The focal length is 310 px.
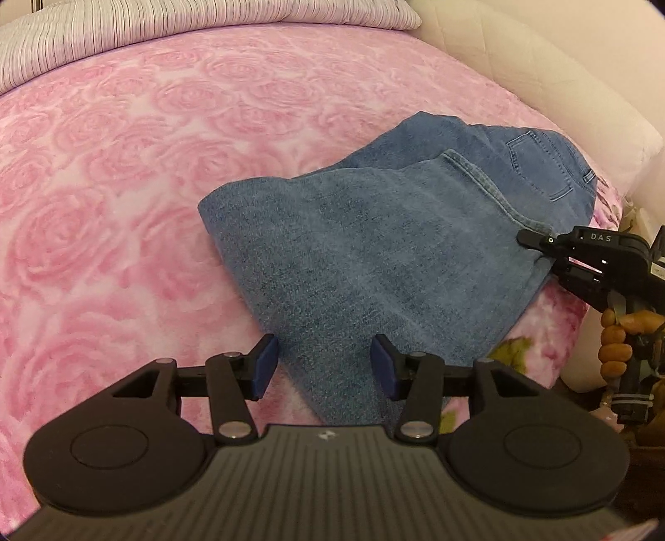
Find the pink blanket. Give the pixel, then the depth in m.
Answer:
(124, 187), 0.228 m

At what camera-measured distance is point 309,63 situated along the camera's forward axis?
0.47m

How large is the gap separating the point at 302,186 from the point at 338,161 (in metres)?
0.09

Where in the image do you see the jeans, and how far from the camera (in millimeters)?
(386, 232), 206 millimeters

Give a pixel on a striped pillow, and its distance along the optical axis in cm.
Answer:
[187,25], 48.4 cm

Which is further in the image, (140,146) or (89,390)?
(140,146)

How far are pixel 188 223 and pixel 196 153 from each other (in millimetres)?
97

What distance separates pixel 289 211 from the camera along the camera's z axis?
0.19 metres

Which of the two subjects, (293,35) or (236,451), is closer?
(236,451)

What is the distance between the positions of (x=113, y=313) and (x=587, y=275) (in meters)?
0.38

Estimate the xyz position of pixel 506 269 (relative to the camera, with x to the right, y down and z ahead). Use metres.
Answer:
(0.141, -0.002, 0.221)

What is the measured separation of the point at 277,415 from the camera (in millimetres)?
150

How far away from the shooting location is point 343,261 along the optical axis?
18.0 centimetres

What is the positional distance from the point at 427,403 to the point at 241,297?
0.483ft

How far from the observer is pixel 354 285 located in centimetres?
17.1

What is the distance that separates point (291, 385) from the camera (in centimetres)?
15.6

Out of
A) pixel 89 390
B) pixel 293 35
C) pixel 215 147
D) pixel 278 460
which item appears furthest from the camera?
pixel 293 35

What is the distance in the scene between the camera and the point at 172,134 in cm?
28.3

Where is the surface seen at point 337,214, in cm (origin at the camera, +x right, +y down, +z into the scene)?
(0.5, -3.9, 20.4)

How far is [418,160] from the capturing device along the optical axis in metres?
0.29
